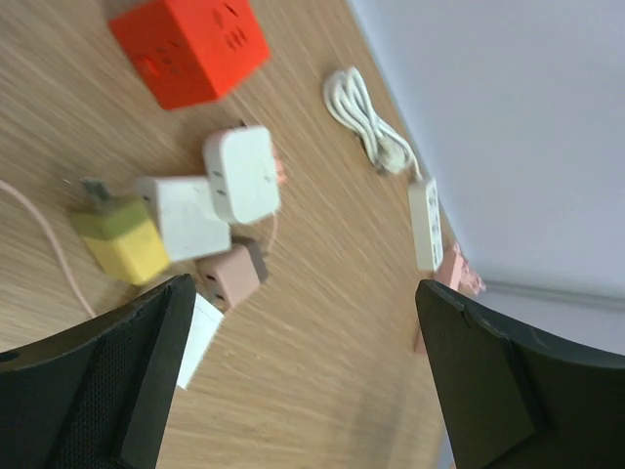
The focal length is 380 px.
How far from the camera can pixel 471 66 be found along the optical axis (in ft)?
1.566

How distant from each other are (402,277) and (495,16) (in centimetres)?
37.2

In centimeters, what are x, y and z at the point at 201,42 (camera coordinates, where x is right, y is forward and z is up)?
(-6.2, 21.1, 10.8)

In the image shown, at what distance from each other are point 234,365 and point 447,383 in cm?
25.0

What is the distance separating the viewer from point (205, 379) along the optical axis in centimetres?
30.7

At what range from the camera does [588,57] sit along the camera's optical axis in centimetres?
41.6

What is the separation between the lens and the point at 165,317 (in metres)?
0.118

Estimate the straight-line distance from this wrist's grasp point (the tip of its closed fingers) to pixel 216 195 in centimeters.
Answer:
13.5

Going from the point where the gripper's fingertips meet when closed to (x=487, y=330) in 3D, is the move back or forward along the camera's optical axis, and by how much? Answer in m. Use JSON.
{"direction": "back", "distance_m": 0.058}

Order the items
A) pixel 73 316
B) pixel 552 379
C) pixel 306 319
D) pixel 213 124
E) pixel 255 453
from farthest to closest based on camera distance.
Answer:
pixel 306 319, pixel 255 453, pixel 213 124, pixel 73 316, pixel 552 379

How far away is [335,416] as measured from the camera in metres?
0.478

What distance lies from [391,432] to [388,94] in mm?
532

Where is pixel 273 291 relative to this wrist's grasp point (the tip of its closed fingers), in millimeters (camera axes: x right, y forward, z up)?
(-34, 217, -34)

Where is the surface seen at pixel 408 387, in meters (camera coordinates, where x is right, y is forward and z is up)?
(0.169, 0.678, -0.268)

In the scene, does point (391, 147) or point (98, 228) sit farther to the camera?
point (391, 147)

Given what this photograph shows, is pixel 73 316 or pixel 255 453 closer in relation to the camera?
pixel 73 316

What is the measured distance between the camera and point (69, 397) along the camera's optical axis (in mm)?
71

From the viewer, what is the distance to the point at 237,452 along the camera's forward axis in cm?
34.2

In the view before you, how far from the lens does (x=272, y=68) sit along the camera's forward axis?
1.124 feet

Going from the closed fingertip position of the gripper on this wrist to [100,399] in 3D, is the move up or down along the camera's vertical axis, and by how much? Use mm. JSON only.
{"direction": "down", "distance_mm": 17}

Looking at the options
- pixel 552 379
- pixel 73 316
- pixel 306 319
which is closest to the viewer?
pixel 552 379

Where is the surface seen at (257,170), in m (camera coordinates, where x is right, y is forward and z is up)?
(-0.040, 0.275, 0.047)

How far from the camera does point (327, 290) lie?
442 mm

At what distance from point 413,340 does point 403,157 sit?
351 millimetres

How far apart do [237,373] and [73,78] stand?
25.1 centimetres

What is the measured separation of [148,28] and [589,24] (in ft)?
1.391
